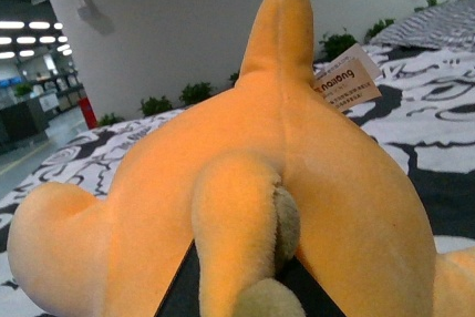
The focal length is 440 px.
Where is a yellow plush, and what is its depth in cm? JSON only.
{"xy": [264, 176], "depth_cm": 8.1}
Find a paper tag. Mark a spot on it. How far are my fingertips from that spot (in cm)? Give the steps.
Where the fingertips would meet: at (228, 225), depth ≈ 10.0 cm
Paper tag: at (347, 85), depth ≈ 18.9 cm
Ahead = object depth − fingertip depth = 18.9 − 10.0 = 8.9 cm
Right of the fingertips ≈ 5.8 cm
Down from the fingertips ≈ -4.0 cm
Straight-line distance = √(ahead² + right² + down²) = √(8.9² + 5.8² + (-4.0)²) = 11.4 cm
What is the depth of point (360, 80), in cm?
18.5
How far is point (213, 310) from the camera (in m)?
0.07
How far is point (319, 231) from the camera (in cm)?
10.4
